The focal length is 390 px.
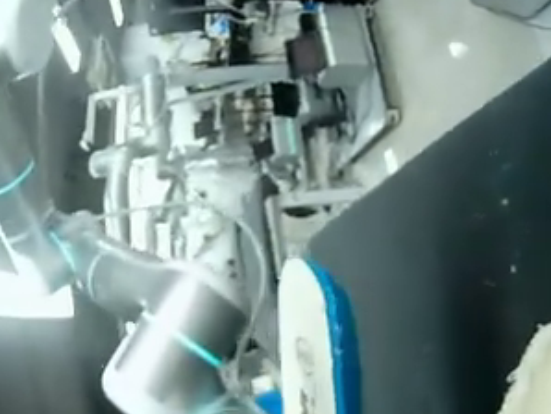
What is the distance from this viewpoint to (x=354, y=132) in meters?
2.19

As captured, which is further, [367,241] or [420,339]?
[367,241]

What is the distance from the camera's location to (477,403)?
0.795 feet

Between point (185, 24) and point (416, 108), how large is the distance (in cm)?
143.4

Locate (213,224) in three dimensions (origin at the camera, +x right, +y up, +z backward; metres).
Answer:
(-0.685, -0.182, -4.317)

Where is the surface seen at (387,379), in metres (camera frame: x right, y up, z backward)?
(0.131, -0.201, -0.415)

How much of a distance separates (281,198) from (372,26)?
3.933 ft

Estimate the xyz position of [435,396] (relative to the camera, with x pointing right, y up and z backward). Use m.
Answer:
(0.146, -0.170, -0.306)

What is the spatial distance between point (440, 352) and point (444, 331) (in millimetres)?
21

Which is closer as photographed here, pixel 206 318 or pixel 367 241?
pixel 206 318

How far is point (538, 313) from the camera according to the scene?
18.7 cm

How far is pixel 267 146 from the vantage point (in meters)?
3.62

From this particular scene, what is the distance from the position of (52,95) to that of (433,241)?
5039 mm

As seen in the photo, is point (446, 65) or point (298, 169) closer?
point (446, 65)

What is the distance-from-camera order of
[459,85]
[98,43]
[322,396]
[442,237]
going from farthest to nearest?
[98,43], [459,85], [442,237], [322,396]

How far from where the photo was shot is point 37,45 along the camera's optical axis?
411 millimetres

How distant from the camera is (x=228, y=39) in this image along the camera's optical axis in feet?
7.38

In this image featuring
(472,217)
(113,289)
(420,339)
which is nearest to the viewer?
(472,217)

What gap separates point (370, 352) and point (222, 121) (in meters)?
3.58

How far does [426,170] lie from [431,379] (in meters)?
0.19

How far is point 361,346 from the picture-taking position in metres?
0.49

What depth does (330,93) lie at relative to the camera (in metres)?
2.31

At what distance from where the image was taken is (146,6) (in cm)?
195.1
